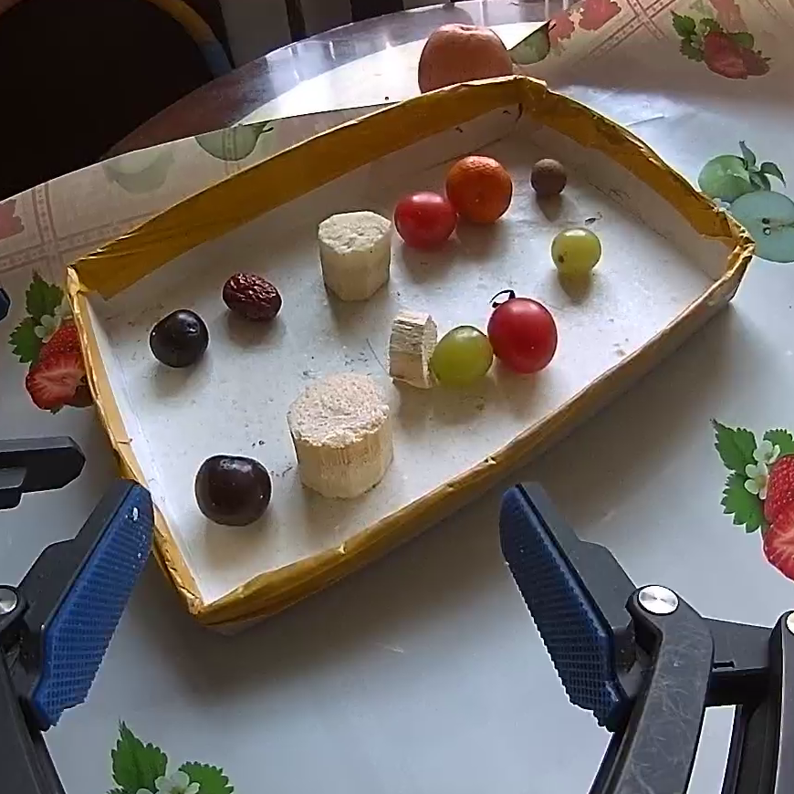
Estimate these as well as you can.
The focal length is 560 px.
> Which would be the incorrect pick if the instruction was 'take the one on the left in this view', the red tomato seen at [423, 214] or the yellow-green grape seen at [574, 247]?
the yellow-green grape
> If only the left half of the picture were blacked out, would the yellow-green grape seen at [574, 247] be mostly blacked out too?
no
